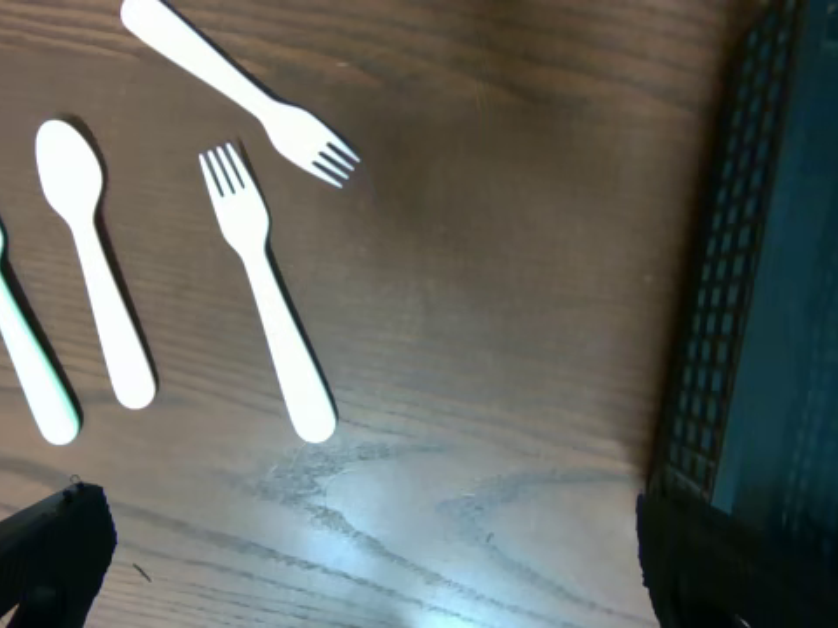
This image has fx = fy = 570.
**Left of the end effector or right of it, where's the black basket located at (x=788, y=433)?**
right

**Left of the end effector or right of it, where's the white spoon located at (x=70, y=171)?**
left

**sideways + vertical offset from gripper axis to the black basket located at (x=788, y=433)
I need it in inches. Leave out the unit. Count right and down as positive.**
8.2, 4.0

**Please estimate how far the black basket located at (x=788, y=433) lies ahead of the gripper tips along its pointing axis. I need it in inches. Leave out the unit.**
6.0

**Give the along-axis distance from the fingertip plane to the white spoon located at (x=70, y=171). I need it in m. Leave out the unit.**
0.242

